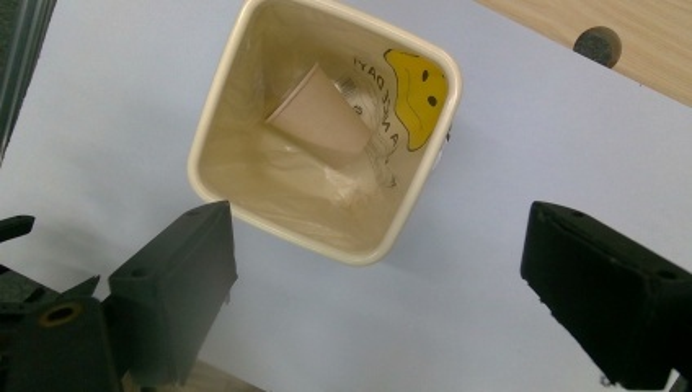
The distance between the lens and the spot at pixel (175, 193) is 40 cm.
When the spot at pixel (281, 85) and the spot at pixel (643, 353) are compared by camera distance, the farther is the spot at pixel (281, 85).
By my estimate, the spot at pixel (102, 115) is 39 cm from the camera.
